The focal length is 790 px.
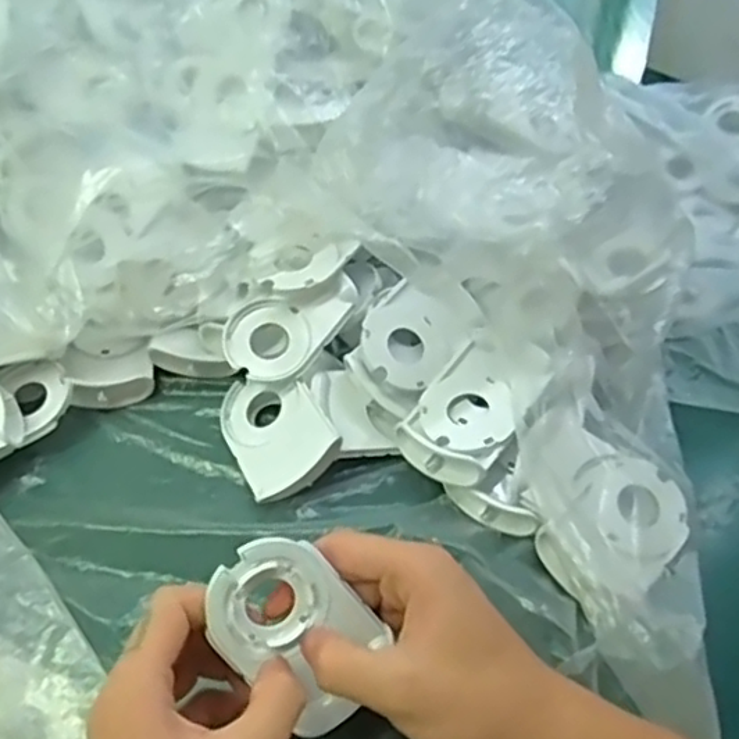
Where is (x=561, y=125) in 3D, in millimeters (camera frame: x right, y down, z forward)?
(103, -131, 423)

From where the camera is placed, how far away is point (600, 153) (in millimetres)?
435

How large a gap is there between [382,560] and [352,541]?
16 mm

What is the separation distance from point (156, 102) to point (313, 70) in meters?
0.124

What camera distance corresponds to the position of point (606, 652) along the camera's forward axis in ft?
1.176

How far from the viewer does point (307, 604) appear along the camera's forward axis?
0.335 meters

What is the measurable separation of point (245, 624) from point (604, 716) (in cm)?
14.7

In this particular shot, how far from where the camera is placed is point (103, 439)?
18.81 inches

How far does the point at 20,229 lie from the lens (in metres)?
0.503

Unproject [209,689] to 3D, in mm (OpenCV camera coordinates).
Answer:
(-72, 143, 352)

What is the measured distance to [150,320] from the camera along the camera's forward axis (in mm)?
485

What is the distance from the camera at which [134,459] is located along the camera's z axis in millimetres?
470

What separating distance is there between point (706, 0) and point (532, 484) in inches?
20.46

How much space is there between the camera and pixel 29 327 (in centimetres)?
42.5

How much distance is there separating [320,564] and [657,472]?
8.12 inches

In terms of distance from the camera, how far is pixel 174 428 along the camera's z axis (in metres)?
0.483

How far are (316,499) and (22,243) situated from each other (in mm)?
254

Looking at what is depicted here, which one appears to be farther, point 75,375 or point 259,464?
point 75,375

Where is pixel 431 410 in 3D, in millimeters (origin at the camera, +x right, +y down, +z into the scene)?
(35, 23, 447)

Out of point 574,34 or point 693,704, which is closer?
point 693,704

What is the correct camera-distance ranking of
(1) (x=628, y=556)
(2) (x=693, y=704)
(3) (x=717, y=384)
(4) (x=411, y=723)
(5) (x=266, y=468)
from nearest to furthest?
(4) (x=411, y=723) → (2) (x=693, y=704) → (1) (x=628, y=556) → (5) (x=266, y=468) → (3) (x=717, y=384)

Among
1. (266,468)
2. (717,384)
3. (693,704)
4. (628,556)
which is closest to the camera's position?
(693,704)
